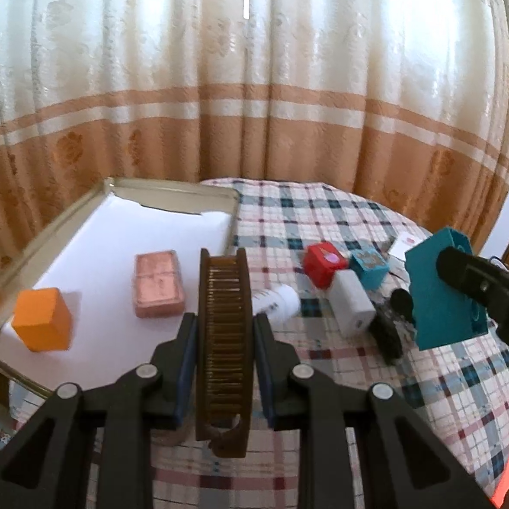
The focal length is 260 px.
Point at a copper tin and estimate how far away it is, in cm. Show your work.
Location: (158, 288)
Endpoints: (133, 287), (181, 282)
Size in pixels = sqrt((181 - 133)**2 + (287 - 282)**2) = 48 px
True size ~ 4.3 cm
Depth = focal length * true size / size in pixels = 260 * 4.3 / 48 = 23.3 cm
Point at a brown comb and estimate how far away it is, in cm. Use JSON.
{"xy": [225, 337], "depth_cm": 10.6}
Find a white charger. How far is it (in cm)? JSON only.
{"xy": [353, 307], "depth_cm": 20.0}
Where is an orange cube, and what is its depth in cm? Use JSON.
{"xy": [40, 323], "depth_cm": 15.6}
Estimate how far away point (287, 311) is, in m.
0.21
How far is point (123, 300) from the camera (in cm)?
23.0
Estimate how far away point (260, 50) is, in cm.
36.5
